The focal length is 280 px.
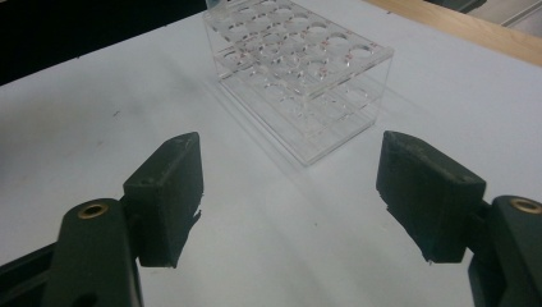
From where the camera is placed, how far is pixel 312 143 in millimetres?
233

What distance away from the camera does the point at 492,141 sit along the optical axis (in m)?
0.225

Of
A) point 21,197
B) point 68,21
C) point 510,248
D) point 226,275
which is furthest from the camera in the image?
point 68,21

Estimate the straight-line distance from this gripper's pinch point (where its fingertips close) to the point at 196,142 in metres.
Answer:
0.040

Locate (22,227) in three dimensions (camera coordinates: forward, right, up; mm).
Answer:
(212, -190, -56)

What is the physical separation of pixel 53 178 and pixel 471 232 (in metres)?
0.295

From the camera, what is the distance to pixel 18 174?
246 mm

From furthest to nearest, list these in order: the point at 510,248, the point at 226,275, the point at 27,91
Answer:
the point at 27,91 > the point at 226,275 > the point at 510,248

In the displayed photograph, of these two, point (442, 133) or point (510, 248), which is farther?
point (442, 133)

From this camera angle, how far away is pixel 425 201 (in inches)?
3.10

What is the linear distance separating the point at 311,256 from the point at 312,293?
0.073ft

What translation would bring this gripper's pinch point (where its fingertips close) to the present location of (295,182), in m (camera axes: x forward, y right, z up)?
(0.105, 0.011, -0.016)

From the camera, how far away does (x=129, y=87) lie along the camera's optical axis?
0.316 meters

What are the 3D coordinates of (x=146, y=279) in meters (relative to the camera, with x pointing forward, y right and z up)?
(0.179, -0.081, -0.082)

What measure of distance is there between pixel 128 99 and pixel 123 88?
22 millimetres

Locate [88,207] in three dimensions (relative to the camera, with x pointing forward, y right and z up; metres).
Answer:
(0.068, -0.045, -0.013)

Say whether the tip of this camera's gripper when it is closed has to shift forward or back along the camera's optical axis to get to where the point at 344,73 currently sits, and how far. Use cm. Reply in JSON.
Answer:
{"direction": "forward", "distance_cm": 6.9}

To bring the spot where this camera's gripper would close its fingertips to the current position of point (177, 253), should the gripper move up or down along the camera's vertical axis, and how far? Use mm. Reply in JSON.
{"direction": "down", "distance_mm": 21}

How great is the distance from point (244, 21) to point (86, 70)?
9.12 inches

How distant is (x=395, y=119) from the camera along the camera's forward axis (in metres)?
0.250

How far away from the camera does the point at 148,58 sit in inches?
13.92

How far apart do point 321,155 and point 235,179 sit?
73mm

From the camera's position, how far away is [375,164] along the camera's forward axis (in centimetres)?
22.1

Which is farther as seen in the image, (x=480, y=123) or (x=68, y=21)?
(x=68, y=21)

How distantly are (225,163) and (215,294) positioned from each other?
0.337 ft

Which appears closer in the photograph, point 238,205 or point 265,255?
point 265,255

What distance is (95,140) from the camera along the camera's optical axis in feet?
0.873
